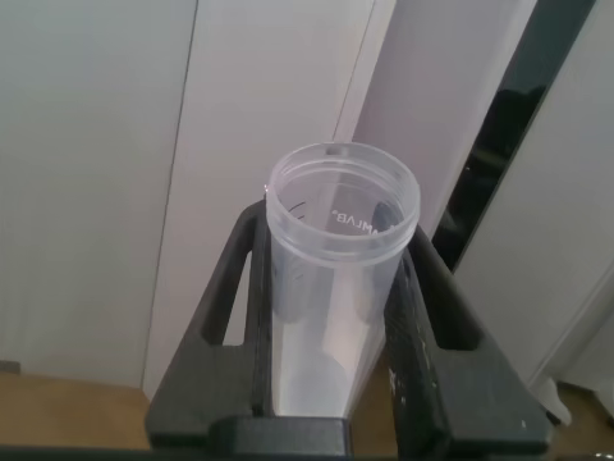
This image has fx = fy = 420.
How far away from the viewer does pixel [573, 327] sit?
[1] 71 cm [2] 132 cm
[2] 132 cm

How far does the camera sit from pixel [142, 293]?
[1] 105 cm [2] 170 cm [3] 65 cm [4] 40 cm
[1] 105 cm

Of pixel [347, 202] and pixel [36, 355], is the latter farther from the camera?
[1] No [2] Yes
[2] Yes

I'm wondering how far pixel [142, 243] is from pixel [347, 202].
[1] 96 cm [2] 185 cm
[1] 96 cm

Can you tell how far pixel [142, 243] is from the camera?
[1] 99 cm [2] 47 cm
[1] 99 cm

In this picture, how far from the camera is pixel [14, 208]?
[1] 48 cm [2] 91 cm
[2] 91 cm

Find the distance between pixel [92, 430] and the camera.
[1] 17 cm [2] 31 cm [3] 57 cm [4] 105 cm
[4] 105 cm

